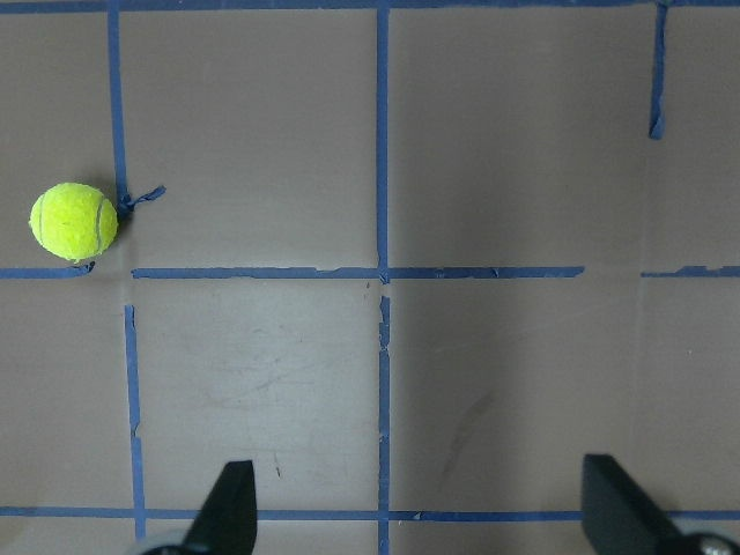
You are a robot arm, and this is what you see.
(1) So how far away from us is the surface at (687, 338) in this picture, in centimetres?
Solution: It's 50.2 centimetres away.
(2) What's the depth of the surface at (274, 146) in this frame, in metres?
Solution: Close to 0.489 metres.
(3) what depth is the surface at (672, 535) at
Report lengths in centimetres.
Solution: 11.0 centimetres from the camera.
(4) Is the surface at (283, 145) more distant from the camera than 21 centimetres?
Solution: Yep
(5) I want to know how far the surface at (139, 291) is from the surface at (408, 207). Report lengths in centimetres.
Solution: approx 26.5 centimetres
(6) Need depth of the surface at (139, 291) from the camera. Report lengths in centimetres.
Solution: Estimated at 50.6 centimetres.
